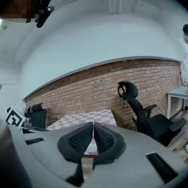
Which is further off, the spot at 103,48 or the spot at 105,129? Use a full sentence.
Depth comparison of the spot at 103,48 and the spot at 105,129: the farther is the spot at 103,48.

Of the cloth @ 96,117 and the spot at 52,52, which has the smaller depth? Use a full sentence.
Between the cloth @ 96,117 and the spot at 52,52, the one that comes first in depth is the cloth @ 96,117.

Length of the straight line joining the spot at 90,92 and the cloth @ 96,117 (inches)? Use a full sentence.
A straight line from the spot at 90,92 to the cloth @ 96,117 would be 15.7 inches long.

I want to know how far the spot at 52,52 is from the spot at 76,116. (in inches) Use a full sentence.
The distance of the spot at 52,52 from the spot at 76,116 is about 51.3 inches.

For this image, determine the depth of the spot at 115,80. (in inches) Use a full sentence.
The camera is separated from the spot at 115,80 by 30.9 inches.

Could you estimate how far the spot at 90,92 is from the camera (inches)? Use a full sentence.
In this image, the depth of the spot at 90,92 is roughly 33.8 inches.

